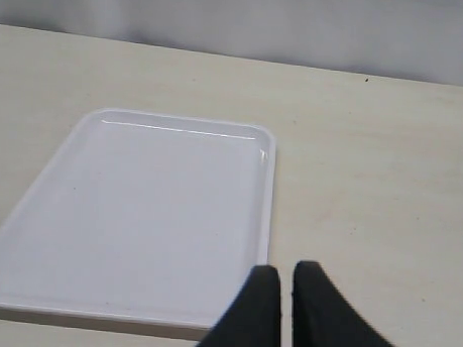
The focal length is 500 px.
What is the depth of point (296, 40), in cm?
64.3
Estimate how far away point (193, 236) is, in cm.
38.5
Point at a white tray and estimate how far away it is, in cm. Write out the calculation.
Location: (140, 226)
Edges: (19, 204), (268, 231)
Size in the image = sqrt((268 - 19)^2 + (231 - 204)^2) = 250 px
Actual size: about 19.4 cm
Distance from the camera = focal length * actual size / size in the image = 500 * 19.4 / 250 = 38.8 cm
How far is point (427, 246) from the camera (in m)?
0.40
